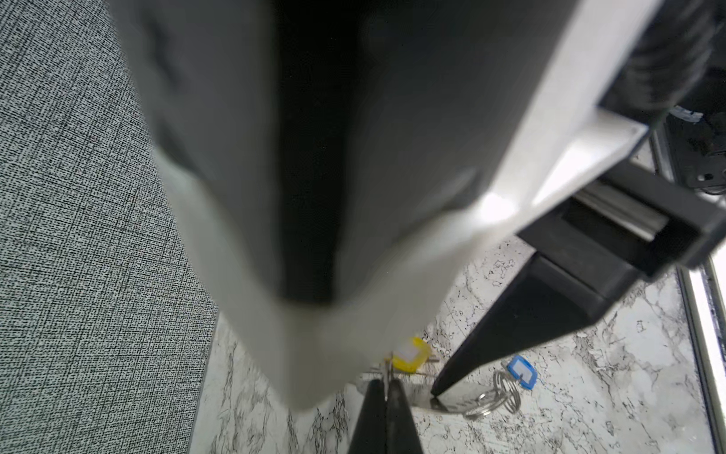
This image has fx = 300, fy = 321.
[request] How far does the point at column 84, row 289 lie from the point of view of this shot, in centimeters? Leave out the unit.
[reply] 50.2
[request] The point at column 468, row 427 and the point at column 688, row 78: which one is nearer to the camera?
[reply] point at column 688, row 78
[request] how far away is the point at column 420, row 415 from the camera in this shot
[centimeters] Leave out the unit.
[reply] 36.5
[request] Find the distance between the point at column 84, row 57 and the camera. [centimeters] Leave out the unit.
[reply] 52.2
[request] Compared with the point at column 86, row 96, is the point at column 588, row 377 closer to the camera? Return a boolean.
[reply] true
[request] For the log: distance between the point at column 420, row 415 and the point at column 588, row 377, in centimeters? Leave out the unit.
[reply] 19.1
